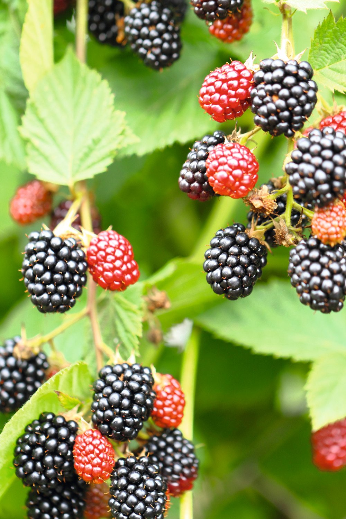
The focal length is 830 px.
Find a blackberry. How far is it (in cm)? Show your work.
Location: (54, 271)
Opposite edges: (47, 230), (60, 312)
Size in the image = sqrt((60 - 47)**2 + (312 - 230)**2) = 83 px
Real size ~ 2.6 cm
Distance from the camera = focal length * real size / size in the image = 830 * 2.6 / 83 = 26.0 cm
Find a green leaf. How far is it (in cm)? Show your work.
Location: (71, 124)
Opposite edges: (66, 184), (71, 51)
Size in the image = sqrt((71 - 66)**2 + (184 - 51)**2) = 133 px
Real size ~ 4.8 cm
Distance from the camera = focal length * real size / size in the image = 830 * 4.8 / 133 = 30.0 cm
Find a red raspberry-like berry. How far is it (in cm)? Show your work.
Location: (226, 92)
Opposite edges: (211, 117), (244, 65)
Size in the image = sqrt((244 - 211)**2 + (117 - 65)**2) = 62 px
Real size ~ 1.8 cm
Distance from the camera = focal length * real size / size in the image = 830 * 1.8 / 62 = 24.1 cm
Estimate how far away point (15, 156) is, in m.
0.321
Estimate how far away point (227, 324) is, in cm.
33.1
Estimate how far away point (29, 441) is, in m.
0.253
